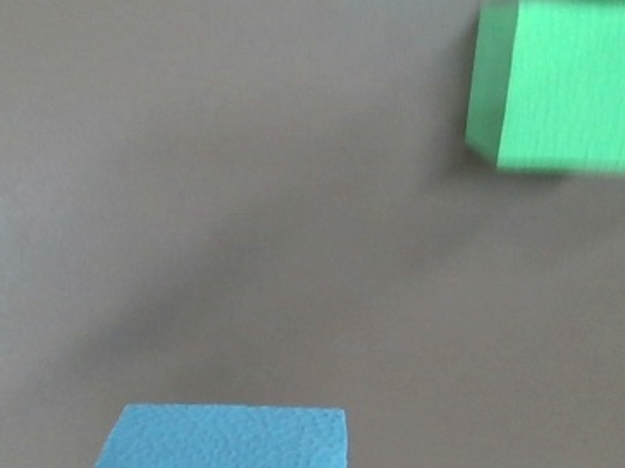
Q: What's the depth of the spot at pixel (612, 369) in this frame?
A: It's roughly 14.0 inches from the lens.
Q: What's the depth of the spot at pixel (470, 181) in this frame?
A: It's roughly 13.0 inches from the lens.
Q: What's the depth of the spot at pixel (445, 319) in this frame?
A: It's roughly 13.8 inches from the lens.
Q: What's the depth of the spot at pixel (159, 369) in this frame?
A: It's roughly 14.1 inches from the lens.
